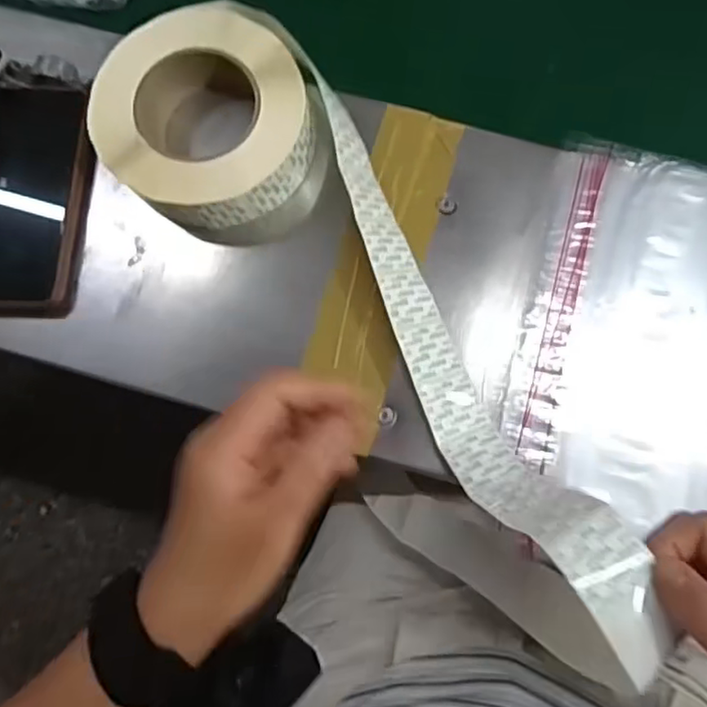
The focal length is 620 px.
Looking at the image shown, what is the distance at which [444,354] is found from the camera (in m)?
0.400

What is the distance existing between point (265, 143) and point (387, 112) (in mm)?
96

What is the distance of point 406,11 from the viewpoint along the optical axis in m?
1.123

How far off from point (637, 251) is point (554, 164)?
0.085 m

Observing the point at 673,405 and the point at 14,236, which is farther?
the point at 14,236

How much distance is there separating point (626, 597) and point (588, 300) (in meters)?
0.190

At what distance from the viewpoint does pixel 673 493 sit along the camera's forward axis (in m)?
0.361

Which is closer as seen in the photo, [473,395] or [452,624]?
[473,395]

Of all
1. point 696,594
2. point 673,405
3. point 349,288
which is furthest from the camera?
point 349,288

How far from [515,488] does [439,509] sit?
9.0cm

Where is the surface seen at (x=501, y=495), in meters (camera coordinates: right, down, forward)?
(0.086, 0.080, 0.349)

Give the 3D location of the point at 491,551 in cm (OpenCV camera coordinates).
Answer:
(9.1, 12.6, 39.6)

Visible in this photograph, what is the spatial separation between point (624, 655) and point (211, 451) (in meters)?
0.204

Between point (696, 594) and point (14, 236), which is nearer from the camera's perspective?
point (696, 594)

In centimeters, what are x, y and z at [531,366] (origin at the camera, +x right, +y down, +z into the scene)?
(11.8, 0.8, 39.3)

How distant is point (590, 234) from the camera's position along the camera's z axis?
397mm

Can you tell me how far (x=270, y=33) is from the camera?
414mm

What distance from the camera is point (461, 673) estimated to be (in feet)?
1.319

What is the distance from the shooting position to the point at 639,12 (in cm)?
45.6

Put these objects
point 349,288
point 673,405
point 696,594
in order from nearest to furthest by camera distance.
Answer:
point 696,594, point 673,405, point 349,288

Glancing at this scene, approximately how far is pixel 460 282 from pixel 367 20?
914 mm

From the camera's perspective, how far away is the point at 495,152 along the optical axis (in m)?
0.428

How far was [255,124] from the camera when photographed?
41.5cm
